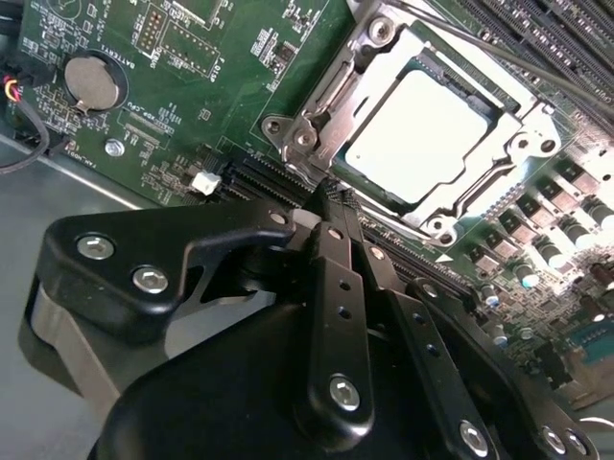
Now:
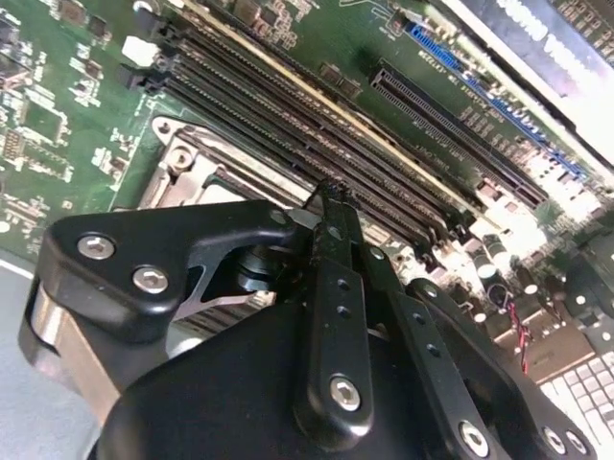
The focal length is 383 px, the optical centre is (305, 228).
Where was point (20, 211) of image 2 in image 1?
[143, 126]
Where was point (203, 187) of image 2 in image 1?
[398, 76]
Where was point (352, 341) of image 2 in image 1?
on the gripper
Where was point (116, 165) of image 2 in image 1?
[281, 53]
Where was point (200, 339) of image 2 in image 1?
hidden
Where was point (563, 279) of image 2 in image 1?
out of view
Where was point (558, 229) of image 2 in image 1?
out of view
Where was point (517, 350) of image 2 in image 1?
out of view
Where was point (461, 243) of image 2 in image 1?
out of view
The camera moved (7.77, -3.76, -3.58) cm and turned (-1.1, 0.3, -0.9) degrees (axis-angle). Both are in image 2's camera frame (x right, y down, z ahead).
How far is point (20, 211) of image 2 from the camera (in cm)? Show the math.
In image 1: (143, 126)
Lens distortion: small
With the camera's turn undone = (143, 126) rotated by (1.1, -0.3, 0.9) degrees = (141, 115)
Shift in x = 141 − 20 = 121 px
Pixels from centre = 141 − 305 = -164 px
Depth = (focal length × move right − pixels from centre × move ahead) ÷ shift = (383 × 7.77 − (-164) × (-3.58)) ÷ 121 = (2975.91 − 587.12) ÷ 121 = 2388.79 ÷ 121 = 19.7 cm
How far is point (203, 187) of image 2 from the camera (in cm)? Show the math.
In image 1: (398, 76)
Lens distortion: small
With the camera's turn undone = (398, 76) rotated by (1.1, -0.3, 0.9) degrees = (399, 69)
Shift in x = 399 − 203 = 196 px
Pixels from centre = 399 − 305 = 94 px
Depth = (focal length × move right − pixels from centre × move ahead) ÷ shift = (383 × 7.77 − 94 × (-3.58)) ÷ 196 = (2975.91 − (-336.52)) ÷ 196 = 3312.43 ÷ 196 = 16.9 cm
